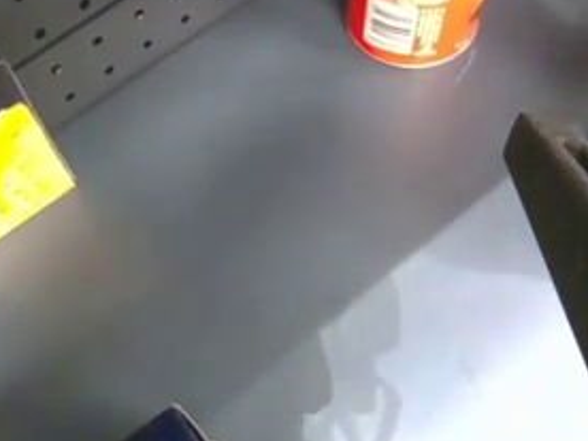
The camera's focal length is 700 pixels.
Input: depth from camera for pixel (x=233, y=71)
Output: About 36.7 cm
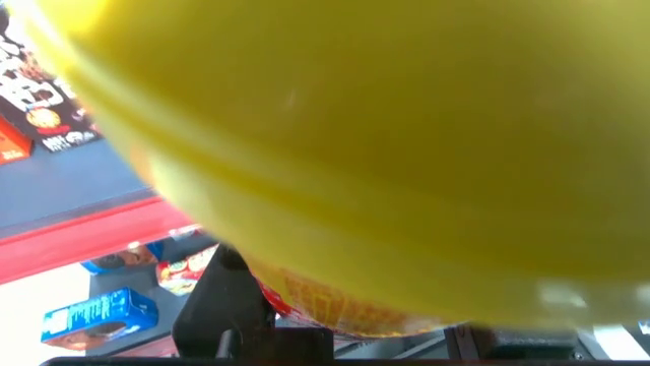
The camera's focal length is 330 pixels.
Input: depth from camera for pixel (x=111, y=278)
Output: About 61.9 cm
